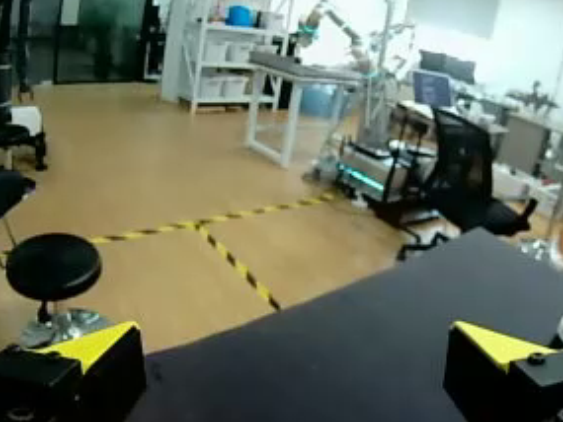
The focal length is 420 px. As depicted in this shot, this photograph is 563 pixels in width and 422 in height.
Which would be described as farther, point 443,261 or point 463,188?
point 463,188

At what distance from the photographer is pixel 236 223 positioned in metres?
2.277

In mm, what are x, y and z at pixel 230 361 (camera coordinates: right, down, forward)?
(-55, 164, 429)

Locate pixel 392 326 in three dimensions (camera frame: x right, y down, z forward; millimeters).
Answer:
(143, 153, 521)

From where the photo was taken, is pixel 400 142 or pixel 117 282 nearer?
pixel 117 282

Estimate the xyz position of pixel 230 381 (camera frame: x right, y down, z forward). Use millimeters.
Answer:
(-52, 176, 402)

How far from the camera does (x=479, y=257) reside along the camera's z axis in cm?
72.0

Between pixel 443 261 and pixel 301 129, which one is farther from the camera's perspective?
pixel 301 129

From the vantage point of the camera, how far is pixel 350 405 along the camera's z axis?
0.396m

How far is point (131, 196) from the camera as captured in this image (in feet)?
7.758

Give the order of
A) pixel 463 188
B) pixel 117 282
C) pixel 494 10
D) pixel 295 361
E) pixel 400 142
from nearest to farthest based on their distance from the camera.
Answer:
pixel 295 361 < pixel 117 282 < pixel 463 188 < pixel 400 142 < pixel 494 10

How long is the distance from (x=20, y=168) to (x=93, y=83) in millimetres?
2843

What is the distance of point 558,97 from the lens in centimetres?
325.3

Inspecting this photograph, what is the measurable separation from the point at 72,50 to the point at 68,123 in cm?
175.6

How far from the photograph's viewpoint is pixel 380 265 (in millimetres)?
2085

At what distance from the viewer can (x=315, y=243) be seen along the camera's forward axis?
2.211m

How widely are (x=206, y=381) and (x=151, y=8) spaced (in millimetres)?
5324

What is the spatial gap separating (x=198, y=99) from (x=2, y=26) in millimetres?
2356

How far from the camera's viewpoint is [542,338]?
1.690 feet

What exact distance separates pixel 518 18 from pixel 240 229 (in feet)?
11.533

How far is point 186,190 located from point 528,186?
2.203m

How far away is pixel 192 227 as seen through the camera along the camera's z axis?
7.168 feet

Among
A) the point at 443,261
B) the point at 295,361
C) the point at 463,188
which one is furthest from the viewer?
the point at 463,188
